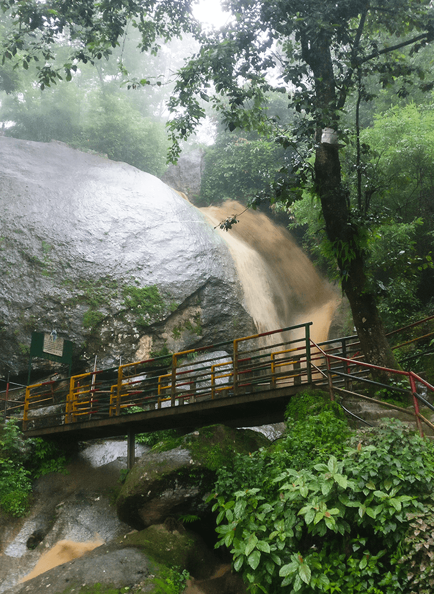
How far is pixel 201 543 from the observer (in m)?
7.56

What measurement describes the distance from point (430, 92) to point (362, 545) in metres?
16.4

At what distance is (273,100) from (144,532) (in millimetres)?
25038

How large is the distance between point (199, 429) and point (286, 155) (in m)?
19.2

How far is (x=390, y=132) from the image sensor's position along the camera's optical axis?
13.6 meters

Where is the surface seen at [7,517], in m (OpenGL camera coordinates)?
(-4.48, -4.72, -9.61)

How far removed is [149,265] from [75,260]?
2.55 metres

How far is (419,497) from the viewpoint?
175 inches

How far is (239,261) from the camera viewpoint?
18.5 meters

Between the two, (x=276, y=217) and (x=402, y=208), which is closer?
(x=402, y=208)

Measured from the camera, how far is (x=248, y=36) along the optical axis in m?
9.24

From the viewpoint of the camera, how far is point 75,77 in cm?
3231

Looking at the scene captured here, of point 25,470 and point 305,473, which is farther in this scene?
point 25,470

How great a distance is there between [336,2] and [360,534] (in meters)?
9.10

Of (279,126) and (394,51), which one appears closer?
(394,51)

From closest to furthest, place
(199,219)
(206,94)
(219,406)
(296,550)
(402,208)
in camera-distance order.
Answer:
(296,550)
(219,406)
(206,94)
(402,208)
(199,219)

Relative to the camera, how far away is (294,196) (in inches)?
362

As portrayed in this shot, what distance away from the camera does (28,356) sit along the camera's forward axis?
44.3 ft

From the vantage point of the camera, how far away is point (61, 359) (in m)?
12.5

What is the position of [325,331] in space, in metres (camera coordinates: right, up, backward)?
(4.41, -1.40, -18.27)

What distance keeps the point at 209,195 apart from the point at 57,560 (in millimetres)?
20239

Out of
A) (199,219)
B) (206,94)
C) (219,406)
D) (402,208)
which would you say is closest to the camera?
(219,406)

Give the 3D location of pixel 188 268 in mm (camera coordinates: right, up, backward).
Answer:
(-1028, 1028, -16344)
